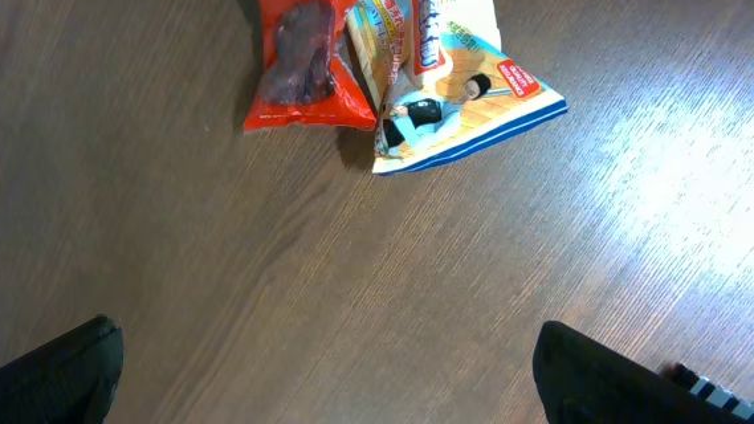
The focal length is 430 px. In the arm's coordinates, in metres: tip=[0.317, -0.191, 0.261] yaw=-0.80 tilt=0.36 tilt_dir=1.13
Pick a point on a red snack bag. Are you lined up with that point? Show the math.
Red snack bag: at (302, 39)
Going straight down, the gripper lands at: (370, 197)
Gap right in the image ≈ -0.048 m
Gap up in the image ≈ 0.119 m
Image right, in the arm's axes = (cos(yaw), sin(yaw)) = (cos(-0.80), sin(-0.80)) = (0.697, -0.717)
Image up, in the arm's axes = (-sin(yaw), cos(yaw)) = (0.717, 0.697)
Move = gap right · image right + gap up · image up = -0.048 · (0.697, -0.717) + 0.119 · (0.717, 0.697) = (0.052, 0.117) m
New position = tip + move = (0.317, -0.191) + (0.052, 0.117) = (0.369, -0.074) m
Distance to move = √(0.052² + 0.117²) = 0.128 m
Lined up (within 0.02 m)? 0.128 ≥ 0.02, so no
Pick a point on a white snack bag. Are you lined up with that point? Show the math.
White snack bag: at (449, 66)
Going straight down, the gripper lands at: (370, 197)
Gap right in the image ≈ 0.055 m
Gap up in the image ≈ 0.098 m
Image right, in the arm's axes = (cos(yaw), sin(yaw)) = (cos(-0.80), sin(-0.80)) = (0.697, -0.717)
Image up, in the arm's axes = (-sin(yaw), cos(yaw)) = (0.717, 0.697)
Move = gap right · image right + gap up · image up = 0.055 · (0.697, -0.717) + 0.098 · (0.717, 0.697) = (0.109, 0.029) m
New position = tip + move = (0.317, -0.191) + (0.109, 0.029) = (0.426, -0.162) m
Distance to move = √(0.109² + 0.029²) = 0.113 m
Lined up (within 0.02 m)? 0.113 ≥ 0.02, so no
